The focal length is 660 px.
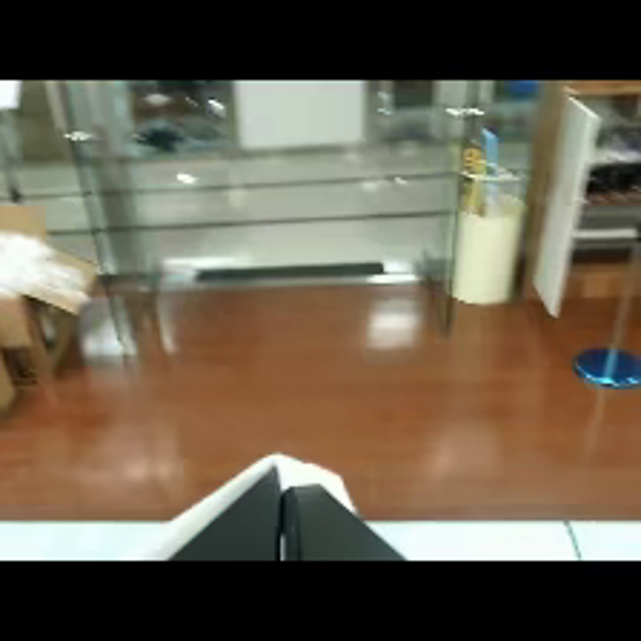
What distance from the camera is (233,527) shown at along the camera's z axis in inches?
5.75

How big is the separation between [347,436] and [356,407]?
77mm

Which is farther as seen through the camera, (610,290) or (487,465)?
(610,290)

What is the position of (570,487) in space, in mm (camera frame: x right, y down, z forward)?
(428, 191, 960)

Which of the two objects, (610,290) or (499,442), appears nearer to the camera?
(499,442)

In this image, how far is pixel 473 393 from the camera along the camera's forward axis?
1.155 m

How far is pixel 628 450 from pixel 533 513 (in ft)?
0.716

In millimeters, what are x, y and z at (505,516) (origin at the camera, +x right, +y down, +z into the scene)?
(319, 224, 923)

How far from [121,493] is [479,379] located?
2.144 ft

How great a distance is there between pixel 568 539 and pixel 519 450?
17.6 centimetres

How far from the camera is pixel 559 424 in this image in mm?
1076

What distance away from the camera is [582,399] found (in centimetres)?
112.8

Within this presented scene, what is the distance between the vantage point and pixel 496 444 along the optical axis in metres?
1.043

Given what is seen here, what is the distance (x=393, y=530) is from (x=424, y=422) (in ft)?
0.800

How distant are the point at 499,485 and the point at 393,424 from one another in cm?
19.9

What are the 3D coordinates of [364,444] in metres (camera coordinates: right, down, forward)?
(0.140, 0.142, 1.059)

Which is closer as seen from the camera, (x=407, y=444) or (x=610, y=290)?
(x=407, y=444)

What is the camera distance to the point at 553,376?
1.186 meters

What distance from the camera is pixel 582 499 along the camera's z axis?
0.941 meters

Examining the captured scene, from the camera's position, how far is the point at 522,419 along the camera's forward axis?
1091 mm

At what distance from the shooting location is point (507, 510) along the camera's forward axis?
93.0 centimetres
